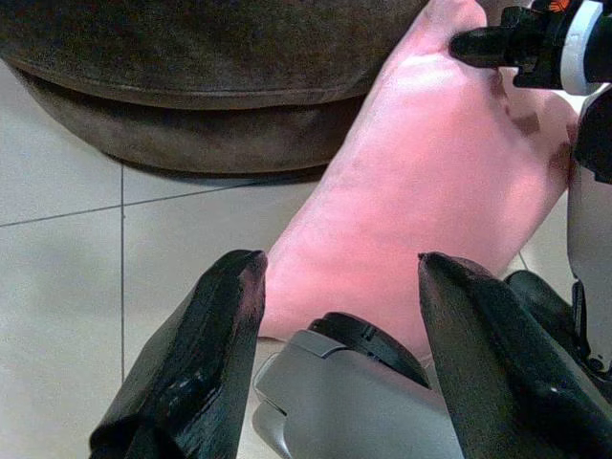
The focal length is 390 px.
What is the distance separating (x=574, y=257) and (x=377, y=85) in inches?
11.75

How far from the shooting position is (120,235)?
0.56m

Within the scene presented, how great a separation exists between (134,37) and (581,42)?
338 mm

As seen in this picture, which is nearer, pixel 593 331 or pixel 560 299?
pixel 593 331

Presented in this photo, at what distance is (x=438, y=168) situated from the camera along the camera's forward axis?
35.9cm

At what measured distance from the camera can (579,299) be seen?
459 mm

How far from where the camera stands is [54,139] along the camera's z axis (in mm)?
615

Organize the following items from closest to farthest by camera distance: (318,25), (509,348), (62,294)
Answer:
(509,348) < (318,25) < (62,294)

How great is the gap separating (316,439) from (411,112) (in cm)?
27.4

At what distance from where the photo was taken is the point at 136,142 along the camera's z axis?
0.50 metres

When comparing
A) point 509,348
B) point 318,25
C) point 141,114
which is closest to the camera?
point 509,348

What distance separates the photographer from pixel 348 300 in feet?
1.30

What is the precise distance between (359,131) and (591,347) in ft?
1.27

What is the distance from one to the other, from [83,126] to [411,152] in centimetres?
42.1

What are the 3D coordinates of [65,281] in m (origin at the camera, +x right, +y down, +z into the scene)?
(-0.341, 0.066, 0.533)

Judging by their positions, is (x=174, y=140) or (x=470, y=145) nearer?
(x=470, y=145)

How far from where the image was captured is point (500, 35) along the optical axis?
0.30 meters

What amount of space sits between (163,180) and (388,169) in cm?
37.7

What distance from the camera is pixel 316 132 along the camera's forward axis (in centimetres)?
47.5

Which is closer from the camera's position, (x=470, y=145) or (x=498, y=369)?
(x=498, y=369)

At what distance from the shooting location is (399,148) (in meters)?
0.35

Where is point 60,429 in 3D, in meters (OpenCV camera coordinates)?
(-0.302, 0.236, 0.465)

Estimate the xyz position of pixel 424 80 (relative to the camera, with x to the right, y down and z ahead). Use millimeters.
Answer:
(100, -135, 340)
